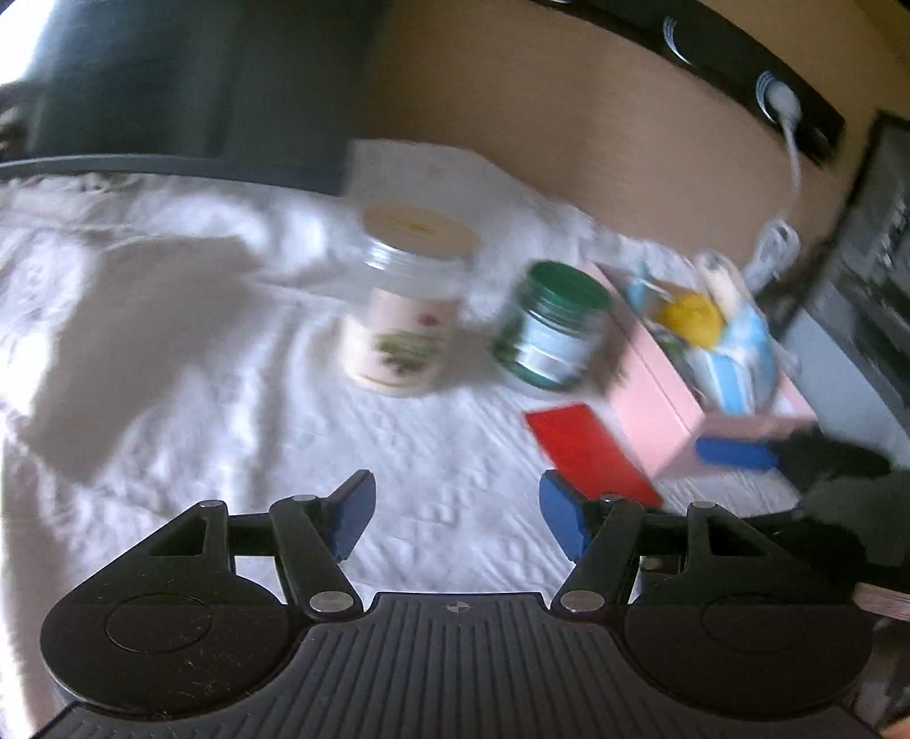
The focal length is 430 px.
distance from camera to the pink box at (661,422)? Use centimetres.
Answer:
26.2 cm.
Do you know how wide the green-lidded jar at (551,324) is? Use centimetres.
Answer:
6.7 cm.
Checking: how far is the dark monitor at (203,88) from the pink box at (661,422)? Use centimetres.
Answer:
41.7 cm.
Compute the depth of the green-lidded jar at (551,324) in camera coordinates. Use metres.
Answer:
0.266 m.
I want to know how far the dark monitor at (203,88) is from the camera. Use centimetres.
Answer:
22.6 cm.
